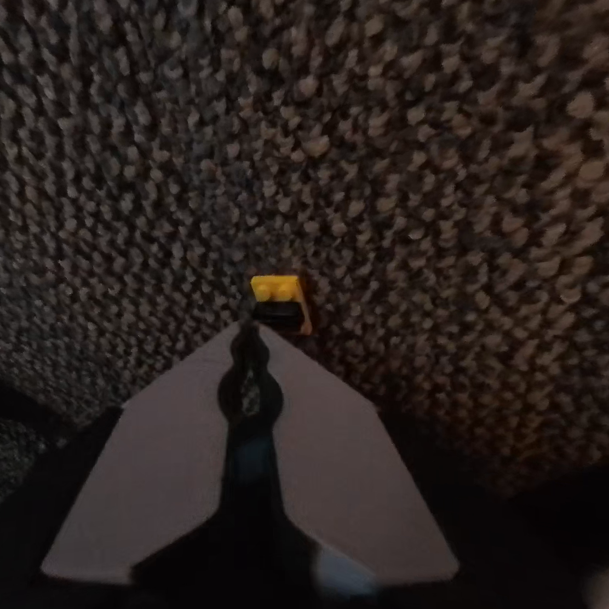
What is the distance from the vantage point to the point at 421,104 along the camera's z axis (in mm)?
114

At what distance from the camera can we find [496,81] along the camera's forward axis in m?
0.109

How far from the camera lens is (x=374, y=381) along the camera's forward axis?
0.175m

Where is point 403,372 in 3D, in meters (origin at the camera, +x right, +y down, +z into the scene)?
(0.036, 0.027, 0.169)

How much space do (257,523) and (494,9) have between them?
0.509 ft

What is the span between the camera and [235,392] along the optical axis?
0.370ft

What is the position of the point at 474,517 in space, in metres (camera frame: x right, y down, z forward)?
(0.028, 0.036, 0.072)

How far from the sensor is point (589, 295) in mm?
139

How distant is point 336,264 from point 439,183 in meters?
0.036

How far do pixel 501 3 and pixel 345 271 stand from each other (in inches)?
2.73

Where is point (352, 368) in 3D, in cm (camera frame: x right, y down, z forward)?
(1.7, 2.7, 17.3)

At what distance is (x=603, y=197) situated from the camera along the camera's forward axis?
0.399 feet

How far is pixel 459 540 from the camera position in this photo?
0.068 metres

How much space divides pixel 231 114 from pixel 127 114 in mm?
29

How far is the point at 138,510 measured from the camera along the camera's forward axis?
66 millimetres

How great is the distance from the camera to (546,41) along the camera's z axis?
104mm
